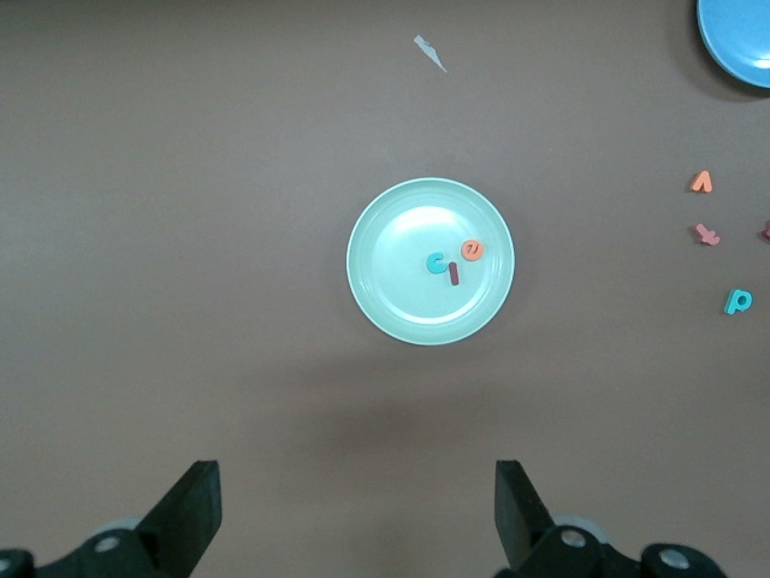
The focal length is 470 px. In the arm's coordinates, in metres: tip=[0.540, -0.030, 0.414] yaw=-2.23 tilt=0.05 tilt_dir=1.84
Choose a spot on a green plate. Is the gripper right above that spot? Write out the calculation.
Green plate: at (396, 290)
Where the gripper would land: (391, 301)
Error right in the image: about 0.007 m
Error up in the image: about 0.013 m
Image right, in the arm's axes = (cos(yaw), sin(yaw)) = (cos(-2.23), sin(-2.23)) = (-0.612, -0.790)
Image up, in the arm's axes = (-sin(yaw), cos(yaw)) = (0.790, -0.612)
Move = error right * image right + error up * image up = 0.007 * (-0.612, -0.790) + 0.013 * (0.790, -0.612) = (0.006, -0.013) m
Goal = tip + move = (0.540, -0.030) + (0.006, -0.013) = (0.546, -0.043) m
Distance to move = sqrt(0.006^2 + (-0.013)^2) = 0.014 m
Lined up (within 0.02 m)? 0.014 < 0.02, so yes
